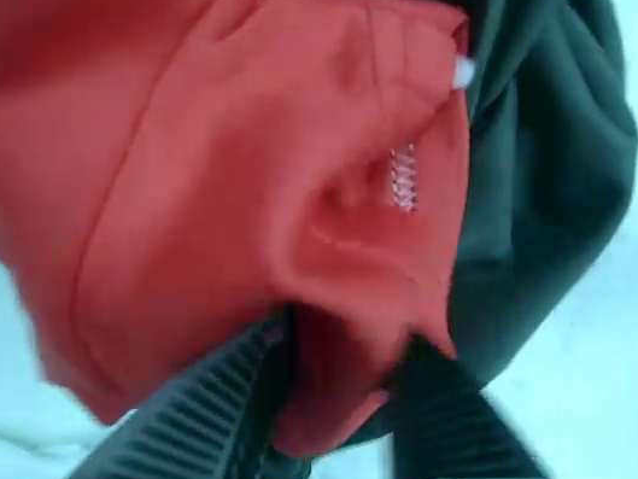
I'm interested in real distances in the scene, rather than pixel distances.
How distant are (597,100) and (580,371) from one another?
97mm

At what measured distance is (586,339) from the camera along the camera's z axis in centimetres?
19.4

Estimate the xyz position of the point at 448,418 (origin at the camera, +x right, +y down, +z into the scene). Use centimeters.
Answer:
(2.2, 3.1, 9.5)

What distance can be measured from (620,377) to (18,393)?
225 millimetres

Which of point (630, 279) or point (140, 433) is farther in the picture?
point (630, 279)

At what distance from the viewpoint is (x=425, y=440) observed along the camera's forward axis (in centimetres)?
9.1

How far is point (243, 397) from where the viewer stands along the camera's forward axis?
98 millimetres

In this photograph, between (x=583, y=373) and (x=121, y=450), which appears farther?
(x=583, y=373)

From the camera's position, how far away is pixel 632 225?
6.95 inches

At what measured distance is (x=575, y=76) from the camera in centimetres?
15.7

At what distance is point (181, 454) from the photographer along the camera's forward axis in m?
0.087

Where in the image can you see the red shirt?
[202,141]

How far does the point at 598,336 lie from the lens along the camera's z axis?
0.193m

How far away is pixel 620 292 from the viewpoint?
0.611 ft

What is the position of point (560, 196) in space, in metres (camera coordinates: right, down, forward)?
(0.077, -0.014, 0.174)

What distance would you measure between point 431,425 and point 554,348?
120mm

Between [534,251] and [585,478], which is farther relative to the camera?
[585,478]

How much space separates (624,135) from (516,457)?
0.386 ft
